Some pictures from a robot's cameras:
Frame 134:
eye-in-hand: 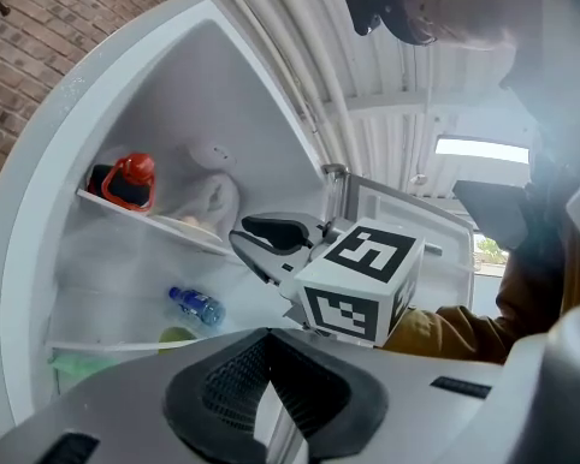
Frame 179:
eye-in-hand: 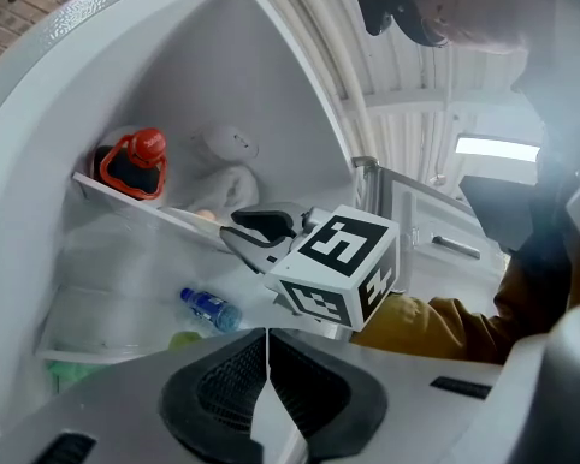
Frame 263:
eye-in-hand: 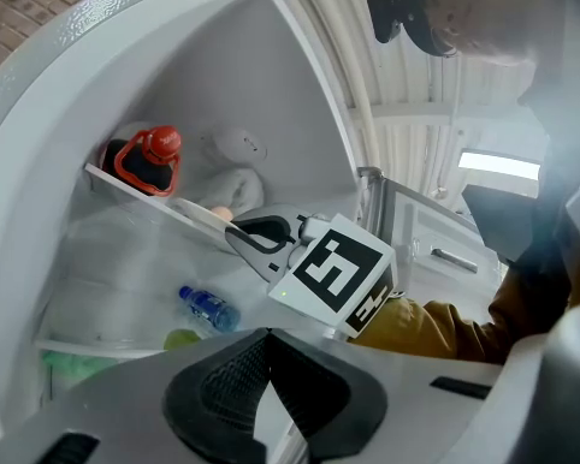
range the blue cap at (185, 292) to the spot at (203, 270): 3.8 inches
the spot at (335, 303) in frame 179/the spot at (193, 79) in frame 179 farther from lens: the spot at (193, 79) in frame 179
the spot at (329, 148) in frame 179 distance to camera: 13.0 inches
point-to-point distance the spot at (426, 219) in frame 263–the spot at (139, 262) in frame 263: 28.0 inches
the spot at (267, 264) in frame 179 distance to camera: 7.3 inches
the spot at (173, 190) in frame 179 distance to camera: 18.0 inches
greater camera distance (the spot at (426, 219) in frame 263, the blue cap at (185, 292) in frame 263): the blue cap at (185, 292) in frame 263
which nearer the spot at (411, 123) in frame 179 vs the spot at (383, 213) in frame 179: the spot at (383, 213) in frame 179
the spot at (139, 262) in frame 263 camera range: 14.8 inches
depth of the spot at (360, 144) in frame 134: 83.4 inches
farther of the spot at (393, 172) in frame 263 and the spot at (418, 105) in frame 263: the spot at (393, 172) in frame 263
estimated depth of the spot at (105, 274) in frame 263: 11.7 inches
